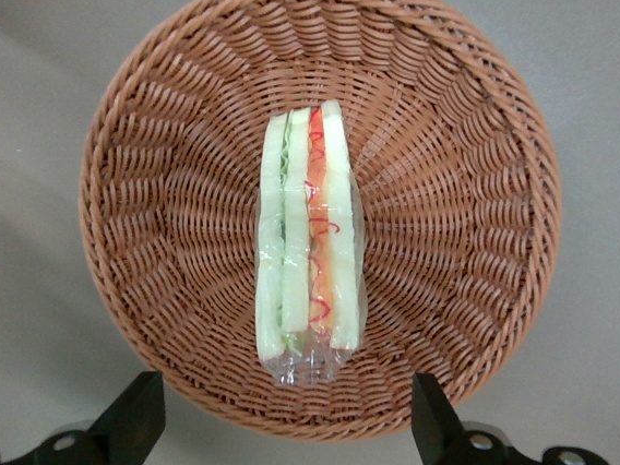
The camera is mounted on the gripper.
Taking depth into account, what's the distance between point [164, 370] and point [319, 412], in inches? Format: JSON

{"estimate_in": 4.4}

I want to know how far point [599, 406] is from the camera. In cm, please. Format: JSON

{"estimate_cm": 31.9}

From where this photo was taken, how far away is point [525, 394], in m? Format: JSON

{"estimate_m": 0.325}

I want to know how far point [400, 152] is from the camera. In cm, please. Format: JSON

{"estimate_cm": 27.7}

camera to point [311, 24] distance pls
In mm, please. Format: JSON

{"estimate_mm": 245}

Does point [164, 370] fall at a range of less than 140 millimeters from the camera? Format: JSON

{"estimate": false}

